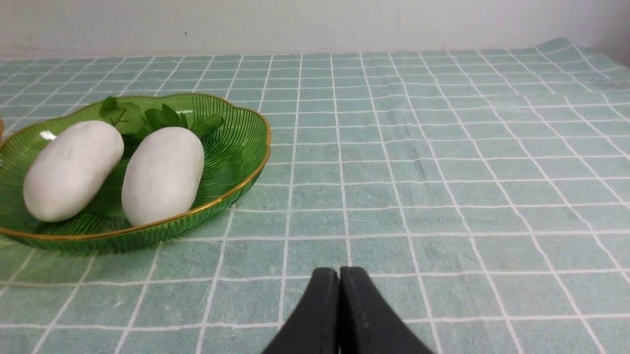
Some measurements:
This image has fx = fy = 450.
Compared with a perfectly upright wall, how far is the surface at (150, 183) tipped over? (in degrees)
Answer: Approximately 65 degrees.
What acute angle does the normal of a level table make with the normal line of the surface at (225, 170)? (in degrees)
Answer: Approximately 5 degrees.
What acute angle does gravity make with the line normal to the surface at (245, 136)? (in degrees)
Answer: Approximately 43 degrees.
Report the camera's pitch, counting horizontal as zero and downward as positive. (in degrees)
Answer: Approximately 33 degrees.
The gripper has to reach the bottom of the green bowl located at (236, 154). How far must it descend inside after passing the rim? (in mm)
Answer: Approximately 38 mm.
